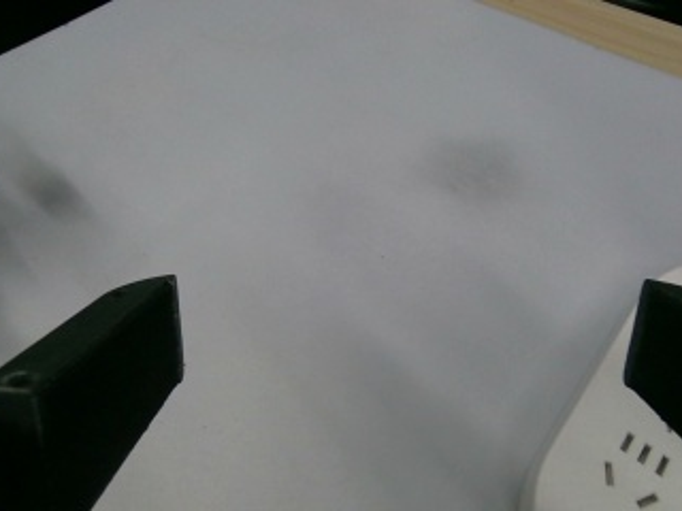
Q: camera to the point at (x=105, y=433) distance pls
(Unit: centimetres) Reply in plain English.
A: Along the camera's viewing axis, the point at (x=105, y=433) is 6.9 cm out.
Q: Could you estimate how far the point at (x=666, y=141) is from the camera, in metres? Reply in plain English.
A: The camera is separated from the point at (x=666, y=141) by 0.282 m.
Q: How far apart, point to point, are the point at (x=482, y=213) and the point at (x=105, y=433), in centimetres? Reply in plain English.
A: The vector from the point at (x=482, y=213) to the point at (x=105, y=433) has a length of 23.9 cm.
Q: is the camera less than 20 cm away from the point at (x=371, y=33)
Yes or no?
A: no
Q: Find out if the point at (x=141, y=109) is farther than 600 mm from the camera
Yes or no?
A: no
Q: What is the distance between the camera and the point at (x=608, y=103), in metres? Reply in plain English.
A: The camera is separated from the point at (x=608, y=103) by 0.307 m.
